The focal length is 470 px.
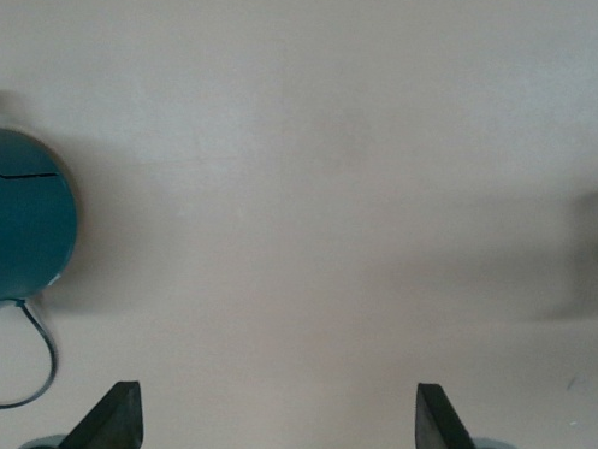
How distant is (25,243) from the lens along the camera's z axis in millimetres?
523

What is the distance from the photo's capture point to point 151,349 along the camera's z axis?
25.62 inches

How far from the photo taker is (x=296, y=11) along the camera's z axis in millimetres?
575

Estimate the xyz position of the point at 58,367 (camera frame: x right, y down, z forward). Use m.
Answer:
(-0.346, 0.206, 0.668)

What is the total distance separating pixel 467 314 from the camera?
60.6cm

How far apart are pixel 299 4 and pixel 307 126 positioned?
0.483 ft

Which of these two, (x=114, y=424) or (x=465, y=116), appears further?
(x=465, y=116)

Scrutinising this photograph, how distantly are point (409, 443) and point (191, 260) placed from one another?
39.4cm

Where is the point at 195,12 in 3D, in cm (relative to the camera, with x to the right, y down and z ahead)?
(-12.8, -26.3, 58.6)

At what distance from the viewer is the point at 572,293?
59.0 centimetres

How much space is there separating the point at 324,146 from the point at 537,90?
10.53 inches

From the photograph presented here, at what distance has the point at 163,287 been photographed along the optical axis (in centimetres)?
63.7

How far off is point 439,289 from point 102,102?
501 mm

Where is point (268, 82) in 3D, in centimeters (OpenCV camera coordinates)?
(-3.7, -17.7, 58.9)

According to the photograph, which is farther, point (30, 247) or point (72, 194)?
point (72, 194)

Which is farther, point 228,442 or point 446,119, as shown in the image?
point 228,442

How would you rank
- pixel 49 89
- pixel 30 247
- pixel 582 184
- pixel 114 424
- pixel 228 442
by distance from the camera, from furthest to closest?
pixel 228 442 > pixel 49 89 > pixel 582 184 > pixel 30 247 > pixel 114 424

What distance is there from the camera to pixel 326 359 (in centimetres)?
63.1

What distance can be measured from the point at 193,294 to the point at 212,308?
0.033 meters

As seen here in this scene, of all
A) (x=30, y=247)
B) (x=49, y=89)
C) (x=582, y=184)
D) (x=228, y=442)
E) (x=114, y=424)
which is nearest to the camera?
(x=114, y=424)

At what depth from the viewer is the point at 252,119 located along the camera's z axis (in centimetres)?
59.7

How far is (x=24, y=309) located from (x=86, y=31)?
0.387m

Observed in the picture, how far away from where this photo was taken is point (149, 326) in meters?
0.646
